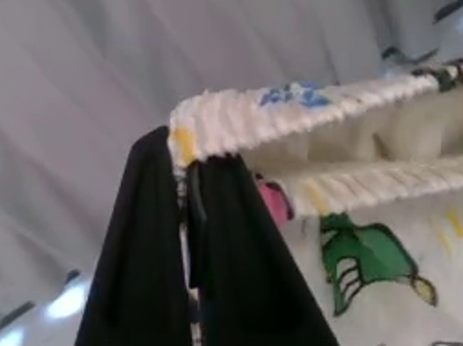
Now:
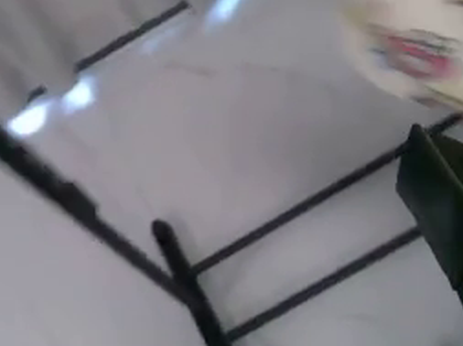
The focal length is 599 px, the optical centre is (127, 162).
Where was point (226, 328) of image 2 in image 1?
out of view
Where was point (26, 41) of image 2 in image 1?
[59, 229]
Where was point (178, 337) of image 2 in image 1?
out of view
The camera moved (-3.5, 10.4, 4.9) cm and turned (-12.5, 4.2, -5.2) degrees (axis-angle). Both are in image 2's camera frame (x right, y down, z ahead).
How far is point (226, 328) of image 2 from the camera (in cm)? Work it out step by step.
Same point in image 1: out of view, so can't triangulate
Depth ≈ 106.2 cm
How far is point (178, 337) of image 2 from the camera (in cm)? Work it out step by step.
Same point in image 1: out of view, so can't triangulate
Depth ≈ 108.9 cm
